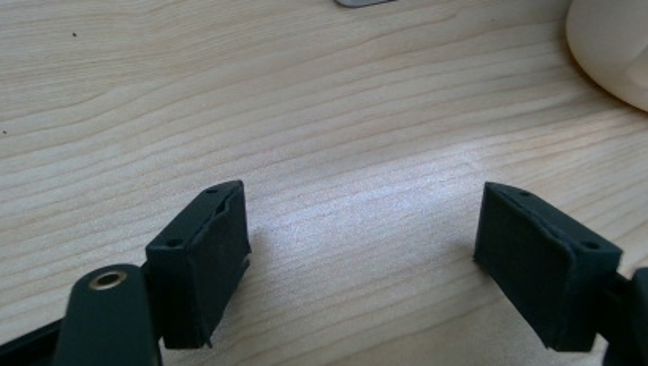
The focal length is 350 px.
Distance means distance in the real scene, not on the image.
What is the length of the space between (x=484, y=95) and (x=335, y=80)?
0.196 feet

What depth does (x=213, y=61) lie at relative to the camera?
147mm

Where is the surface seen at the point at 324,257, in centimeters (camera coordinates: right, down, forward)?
(0.0, 2.3, 10.4)

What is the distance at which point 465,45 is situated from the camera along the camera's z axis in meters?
0.15

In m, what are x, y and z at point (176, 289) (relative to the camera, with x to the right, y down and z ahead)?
(-0.027, 0.019, 0.062)

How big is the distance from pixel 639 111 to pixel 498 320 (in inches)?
4.15

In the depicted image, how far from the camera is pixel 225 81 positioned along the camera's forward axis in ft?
0.46

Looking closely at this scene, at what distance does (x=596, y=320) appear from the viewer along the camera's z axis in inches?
2.54

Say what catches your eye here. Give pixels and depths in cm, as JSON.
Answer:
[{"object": "mug", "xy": [618, 48], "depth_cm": 12.3}]

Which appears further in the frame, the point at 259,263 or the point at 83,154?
the point at 83,154

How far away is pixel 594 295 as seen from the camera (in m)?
0.06

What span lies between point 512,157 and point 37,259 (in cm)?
15.9

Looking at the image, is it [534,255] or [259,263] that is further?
[259,263]

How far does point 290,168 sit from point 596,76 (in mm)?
126

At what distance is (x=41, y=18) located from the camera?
162 mm

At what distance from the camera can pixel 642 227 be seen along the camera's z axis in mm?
108

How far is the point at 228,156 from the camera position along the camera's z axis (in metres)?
0.12

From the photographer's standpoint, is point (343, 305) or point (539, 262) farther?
point (343, 305)
